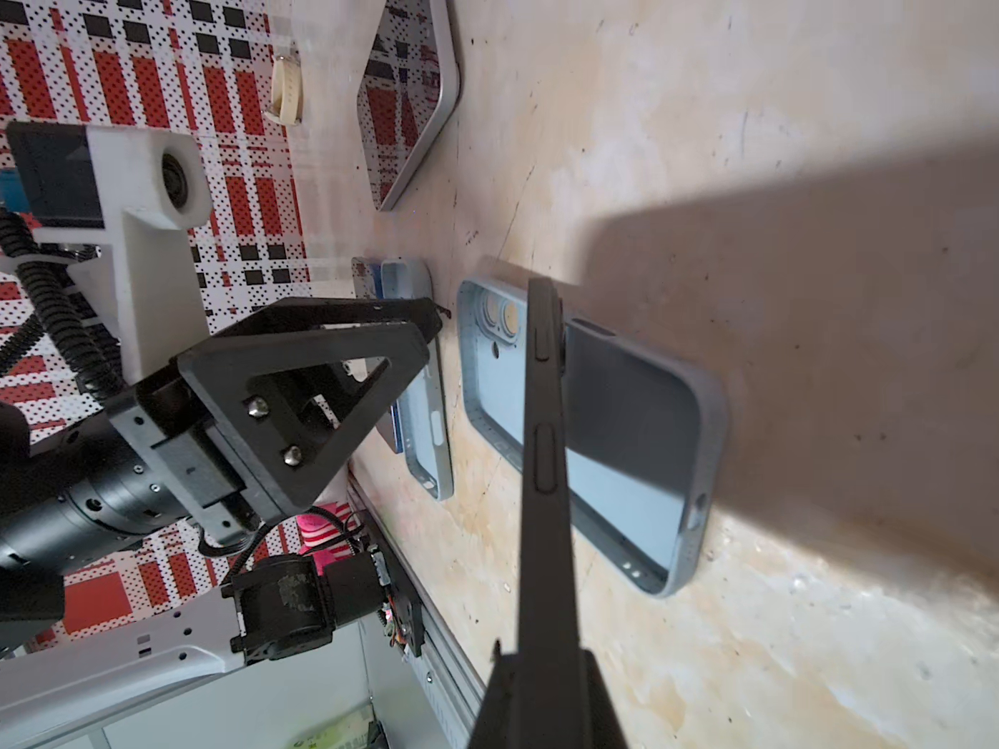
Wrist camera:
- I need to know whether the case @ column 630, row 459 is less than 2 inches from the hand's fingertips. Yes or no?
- no
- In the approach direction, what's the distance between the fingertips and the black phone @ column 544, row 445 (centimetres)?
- Still 1.7 centimetres.
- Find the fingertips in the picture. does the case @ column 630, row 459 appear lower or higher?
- The case @ column 630, row 459 is higher in the picture.
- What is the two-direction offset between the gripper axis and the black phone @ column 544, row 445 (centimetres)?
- Go 0.1 centimetres right and 4.3 centimetres up.
